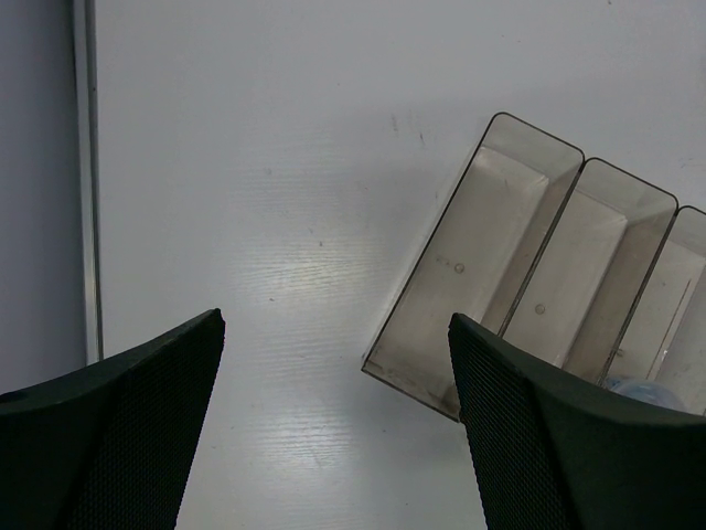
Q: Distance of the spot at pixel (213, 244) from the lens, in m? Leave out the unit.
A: 0.381
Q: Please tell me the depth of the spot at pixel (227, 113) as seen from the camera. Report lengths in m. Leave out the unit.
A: 0.392
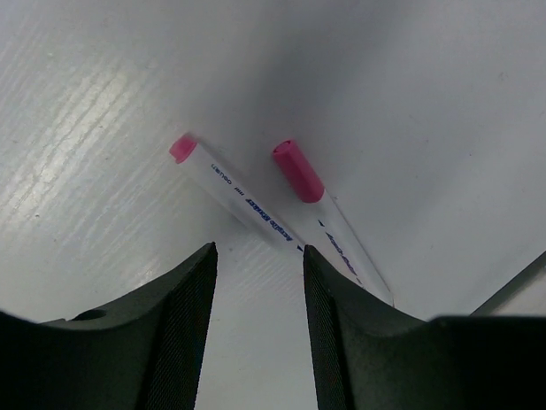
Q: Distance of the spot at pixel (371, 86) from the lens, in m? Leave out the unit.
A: 0.155
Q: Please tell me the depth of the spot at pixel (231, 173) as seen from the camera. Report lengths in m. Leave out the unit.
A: 0.159
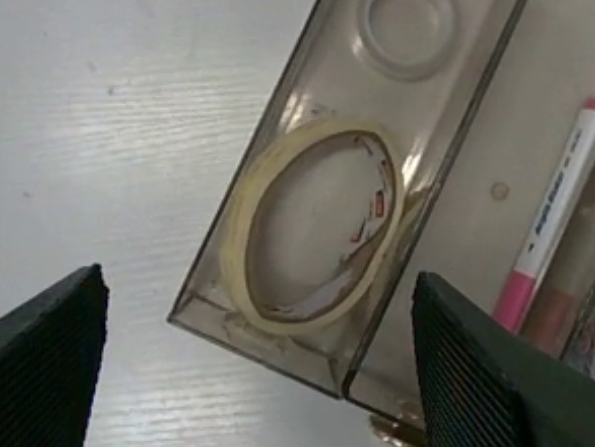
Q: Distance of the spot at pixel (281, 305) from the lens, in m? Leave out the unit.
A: 0.390
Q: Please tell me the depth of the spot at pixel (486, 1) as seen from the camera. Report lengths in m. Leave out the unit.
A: 0.384
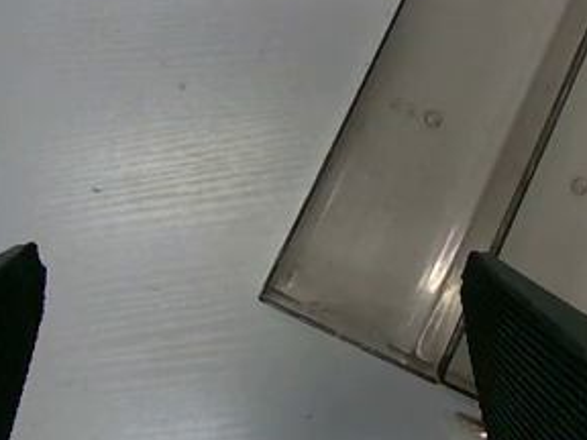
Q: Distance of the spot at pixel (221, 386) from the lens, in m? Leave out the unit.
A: 0.379
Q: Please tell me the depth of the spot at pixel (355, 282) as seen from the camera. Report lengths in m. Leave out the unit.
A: 0.381
